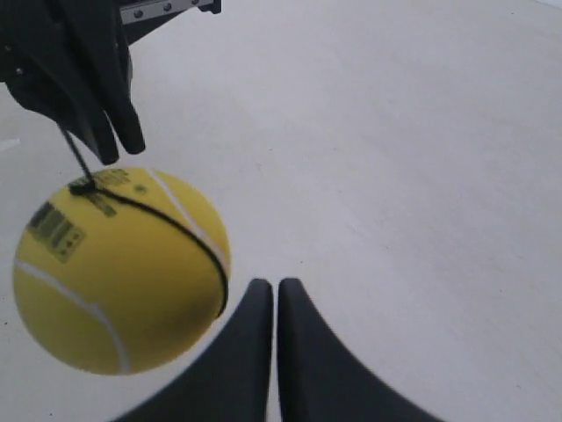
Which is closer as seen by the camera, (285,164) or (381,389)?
(381,389)

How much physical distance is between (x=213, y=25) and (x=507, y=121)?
46.0 centimetres

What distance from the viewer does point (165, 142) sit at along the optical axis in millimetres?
425

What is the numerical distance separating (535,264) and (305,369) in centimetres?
23.2

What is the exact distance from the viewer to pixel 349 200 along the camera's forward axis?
32.1 centimetres

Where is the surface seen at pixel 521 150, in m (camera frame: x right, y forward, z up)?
(0.183, 0.332, 0.032)

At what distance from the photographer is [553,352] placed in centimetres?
21.5

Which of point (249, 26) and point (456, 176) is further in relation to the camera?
point (249, 26)

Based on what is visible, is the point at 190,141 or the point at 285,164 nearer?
the point at 285,164

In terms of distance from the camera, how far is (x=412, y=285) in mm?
257

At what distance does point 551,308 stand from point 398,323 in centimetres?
8.0

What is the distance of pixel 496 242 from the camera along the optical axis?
0.888 feet

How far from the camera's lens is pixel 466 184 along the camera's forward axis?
31.4cm

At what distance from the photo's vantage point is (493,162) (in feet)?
1.073

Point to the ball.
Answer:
(118, 272)

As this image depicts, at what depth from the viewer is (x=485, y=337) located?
22.6 centimetres

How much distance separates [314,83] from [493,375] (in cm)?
33.5

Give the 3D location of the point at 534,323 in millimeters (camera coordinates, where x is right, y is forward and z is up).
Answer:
(132, 227, -68)
